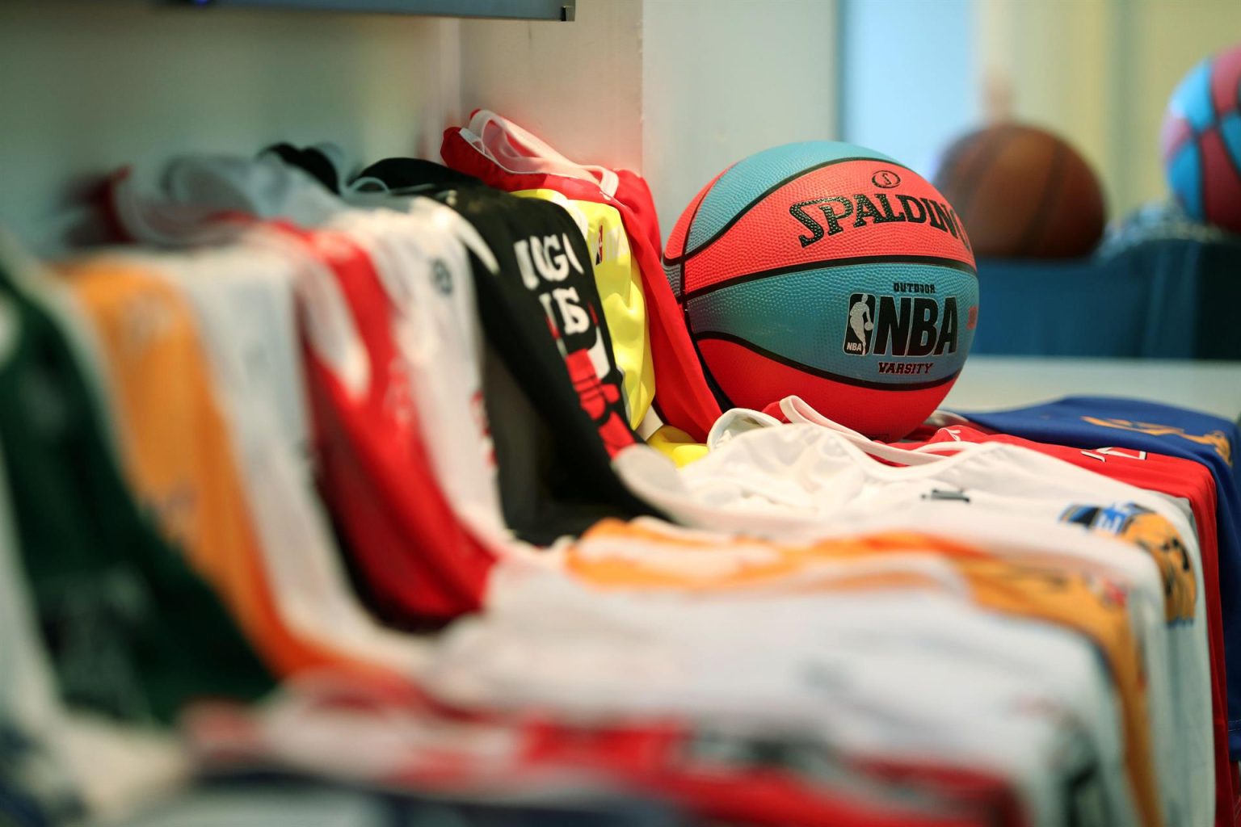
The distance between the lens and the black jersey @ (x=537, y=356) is 1.44m.
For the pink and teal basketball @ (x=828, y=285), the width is 0.23m.
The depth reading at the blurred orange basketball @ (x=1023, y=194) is 2.83m.
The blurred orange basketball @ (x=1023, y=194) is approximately 0.25m in width.
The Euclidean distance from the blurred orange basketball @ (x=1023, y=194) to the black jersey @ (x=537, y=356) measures 1.55m.
